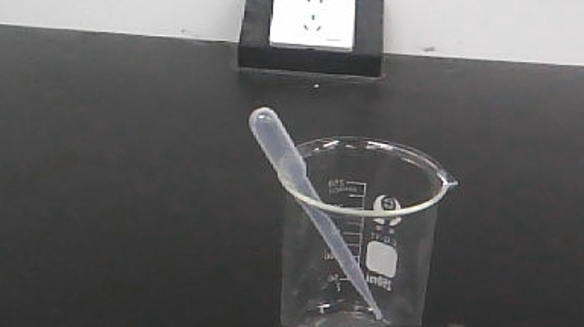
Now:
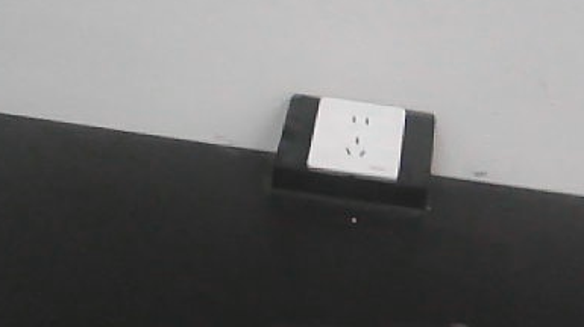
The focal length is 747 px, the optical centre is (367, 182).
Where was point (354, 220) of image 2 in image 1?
[316, 86]
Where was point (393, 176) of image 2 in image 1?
[348, 46]
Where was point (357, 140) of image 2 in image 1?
[313, 17]
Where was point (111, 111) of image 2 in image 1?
[78, 13]
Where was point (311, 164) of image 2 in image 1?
[273, 40]
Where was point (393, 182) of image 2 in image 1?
[349, 51]
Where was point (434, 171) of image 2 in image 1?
[387, 49]
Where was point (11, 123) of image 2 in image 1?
out of view
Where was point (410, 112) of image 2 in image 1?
out of view
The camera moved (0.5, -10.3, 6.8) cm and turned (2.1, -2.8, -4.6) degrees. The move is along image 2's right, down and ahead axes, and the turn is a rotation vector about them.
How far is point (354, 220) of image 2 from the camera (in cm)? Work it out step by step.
Same point in image 1: (316, 86)
Lens distortion: small
Without the rotation = (316, 86) rotated by (-2.1, 2.8, 4.6) degrees = (359, 112)
Shift in y = 112 - 220 = -108 px
Pixels from centre = 112 - 182 = -70 px
Depth = (focal length * move down - pixels from centre * move ahead) / shift = (747 * (-10.3) - (-70) * 6.8) / (-108) = (-7694.1 - (-476)) / (-108) = -7218.1 / (-108) = 66.8 cm
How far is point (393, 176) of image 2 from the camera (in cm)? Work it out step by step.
Same point in image 1: (348, 46)
Lens distortion: small
Without the rotation = (348, 46) rotated by (-2.1, 2.8, 4.6) degrees = (394, 74)
Shift in y = 74 - 176 = -102 px
Pixels from centre = 74 - 182 = -108 px
Depth = (focal length * move down - pixels from centre * move ahead) / shift = (747 * (-10.3) - (-108) * 6.8) / (-102) = (-7694.1 - (-734.4)) / (-102) = -6959.7 / (-102) = 68.2 cm
